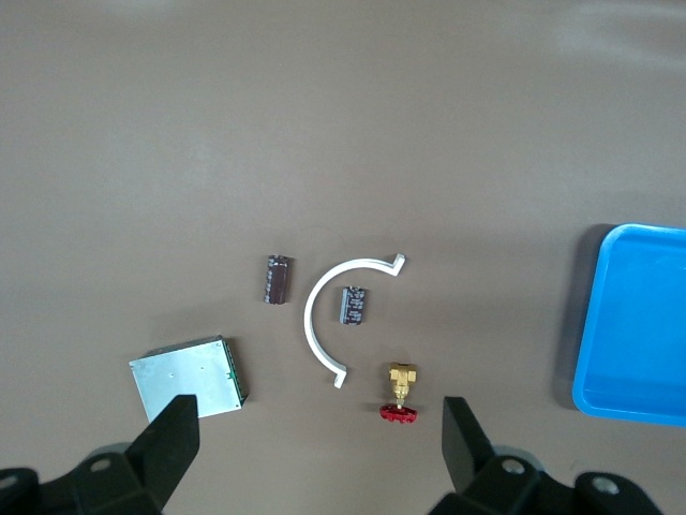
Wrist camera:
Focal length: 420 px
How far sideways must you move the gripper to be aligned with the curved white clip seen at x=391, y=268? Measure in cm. 6.9 centimeters right to line up with the curved white clip seen at x=391, y=268.
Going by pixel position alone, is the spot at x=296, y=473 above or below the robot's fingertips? In the photo, the spot at x=296, y=473 is below the robot's fingertips.
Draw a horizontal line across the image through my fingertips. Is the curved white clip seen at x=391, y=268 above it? Yes.
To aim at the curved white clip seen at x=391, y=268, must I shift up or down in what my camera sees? Move the hand up.
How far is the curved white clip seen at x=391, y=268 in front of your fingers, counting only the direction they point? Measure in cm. That'd be 38.1 centimeters.
